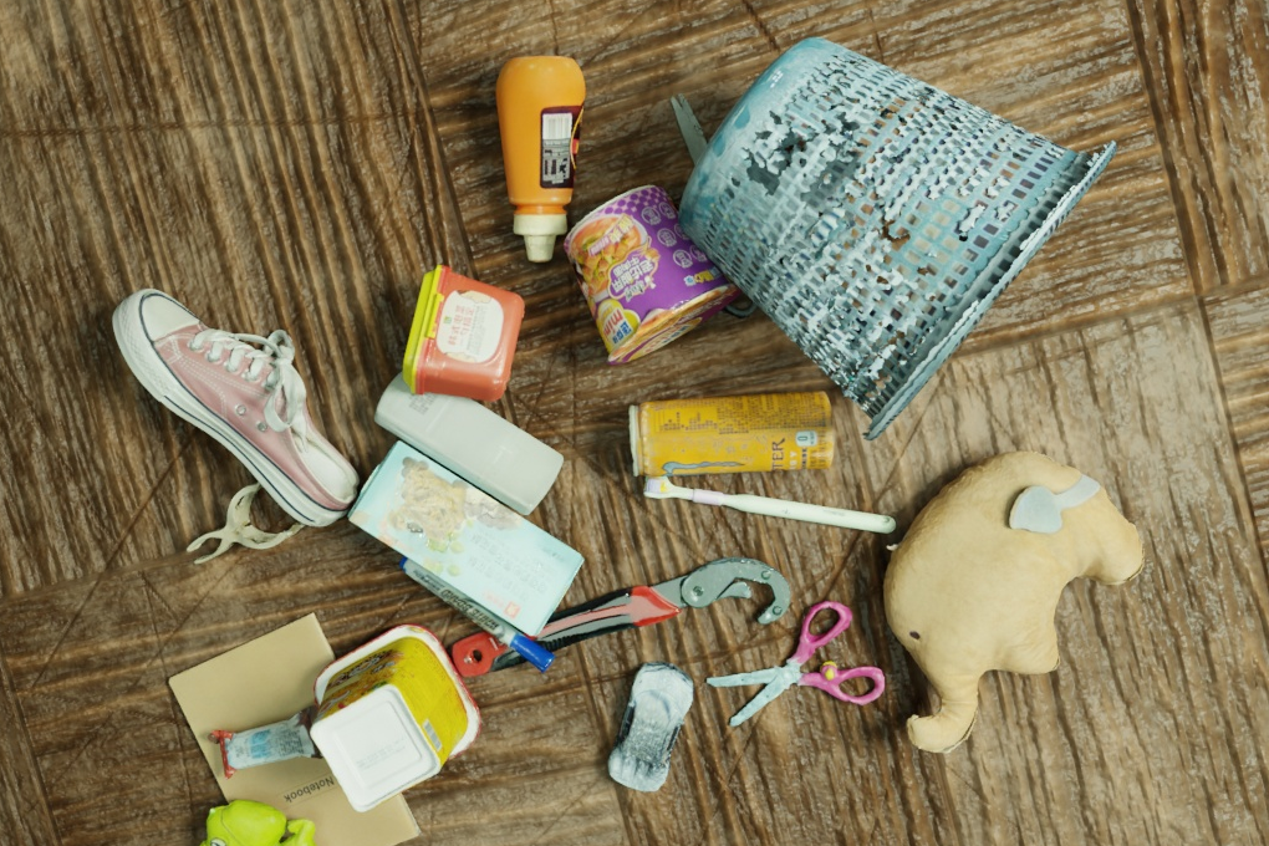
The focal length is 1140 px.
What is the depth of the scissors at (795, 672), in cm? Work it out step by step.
Edges: (708, 684), (851, 611)
Physical size parallel to the image plane ≈ 12.5 cm
Size in the image = √((851 − 708)² + (684 − 611)²) = 161 px
Depth = focal length × physical size ÷ size in the image = 1140 × 12.5 ÷ 161 = 88.5 cm
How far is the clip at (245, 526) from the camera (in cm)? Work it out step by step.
Edges: (255, 483), (189, 552)
Physical size parallel to the image plane ≈ 7.9 cm
Size in the image = √((255 − 189)² + (552 − 483)²) = 95 px
Depth = focal length × physical size ÷ size in the image = 1140 × 7.9 ÷ 95 = 94.8 cm
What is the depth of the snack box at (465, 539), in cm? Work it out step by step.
Edges: (370, 474), (562, 599)
Physical size parallel to the image plane ≈ 17.9 cm
Size in the image = √((562 − 370)² + (599 − 474)²) = 229 px
Depth = focal length × physical size ÷ size in the image = 1140 × 17.9 ÷ 229 = 89.1 cm
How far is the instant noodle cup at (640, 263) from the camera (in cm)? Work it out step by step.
Edges: (602, 204), (681, 336)
Physical size parallel to the image plane ≈ 11.2 cm
Size in the image = √((681 − 602)² + (336 − 204)²) = 154 px
Depth = focal length × physical size ÷ size in the image = 1140 × 11.2 ÷ 154 = 82.9 cm
